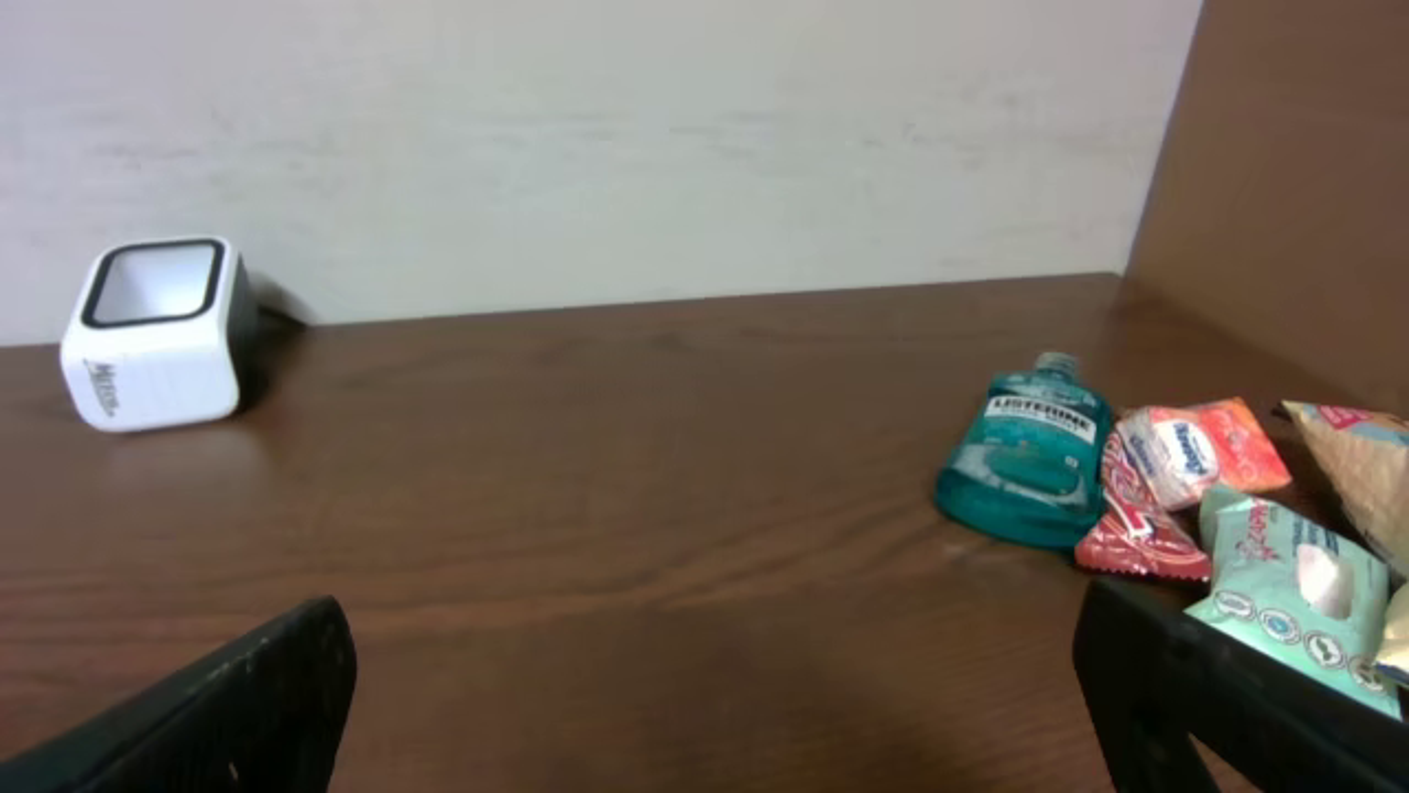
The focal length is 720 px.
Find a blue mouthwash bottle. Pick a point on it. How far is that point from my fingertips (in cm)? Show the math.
Where the fingertips would meet: at (696, 656), depth ≈ 9.5 cm
Blue mouthwash bottle: at (1020, 476), depth ≈ 35.7 cm
Ahead = object depth - fingertip depth = 35.7 - 9.5 = 26.2 cm
Right of the fingertips ≈ 16.2 cm
Down from the fingertips ≈ 0.7 cm
Total distance = √(ahead² + right² + down²) = √(26.2² + 16.2² + 0.7²) = 30.8 cm
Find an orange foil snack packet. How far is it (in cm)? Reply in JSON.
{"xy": [1137, 542], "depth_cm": 32.7}
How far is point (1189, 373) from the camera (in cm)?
50.8
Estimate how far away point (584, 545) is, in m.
0.359
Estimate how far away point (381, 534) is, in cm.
36.4
